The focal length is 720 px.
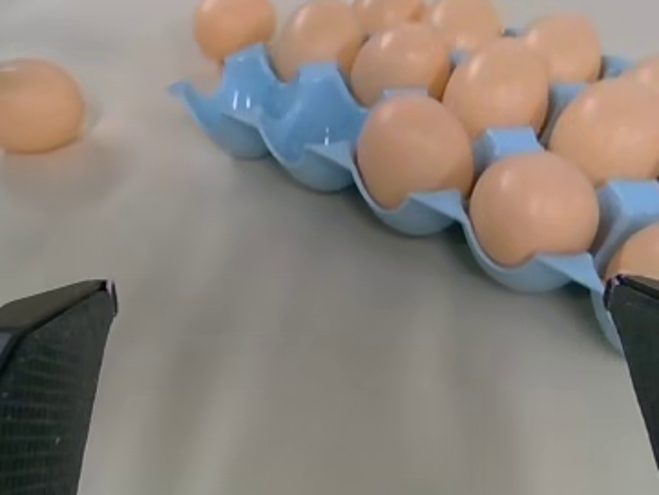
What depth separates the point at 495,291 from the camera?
247mm

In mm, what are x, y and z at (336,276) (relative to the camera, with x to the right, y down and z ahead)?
(2, 10, 254)

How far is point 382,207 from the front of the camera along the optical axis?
0.261m

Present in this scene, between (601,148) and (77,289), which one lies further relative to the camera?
(601,148)

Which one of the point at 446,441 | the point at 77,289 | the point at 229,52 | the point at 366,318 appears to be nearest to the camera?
the point at 77,289

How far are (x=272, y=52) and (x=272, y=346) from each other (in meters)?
0.164

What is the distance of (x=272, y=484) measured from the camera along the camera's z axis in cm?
18.9

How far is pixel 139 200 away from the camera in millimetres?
297

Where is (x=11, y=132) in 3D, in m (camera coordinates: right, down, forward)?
(-0.137, -0.049, 0.306)

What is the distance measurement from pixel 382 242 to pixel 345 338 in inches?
2.09

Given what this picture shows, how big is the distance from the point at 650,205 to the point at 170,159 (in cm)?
19.7

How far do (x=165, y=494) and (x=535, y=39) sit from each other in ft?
0.799

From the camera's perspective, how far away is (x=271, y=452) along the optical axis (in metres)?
0.197

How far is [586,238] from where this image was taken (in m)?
0.227

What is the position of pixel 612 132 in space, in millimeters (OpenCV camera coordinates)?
(101, -41, 256)

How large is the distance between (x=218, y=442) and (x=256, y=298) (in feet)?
0.194

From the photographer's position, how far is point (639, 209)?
236 millimetres

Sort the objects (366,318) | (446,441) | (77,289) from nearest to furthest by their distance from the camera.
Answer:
(77,289) < (446,441) < (366,318)

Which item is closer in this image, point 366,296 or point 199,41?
point 366,296

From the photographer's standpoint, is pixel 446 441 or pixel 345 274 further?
pixel 345 274

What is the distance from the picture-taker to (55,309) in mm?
84

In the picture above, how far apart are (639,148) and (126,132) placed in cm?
22.5

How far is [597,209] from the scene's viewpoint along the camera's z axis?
0.752 feet
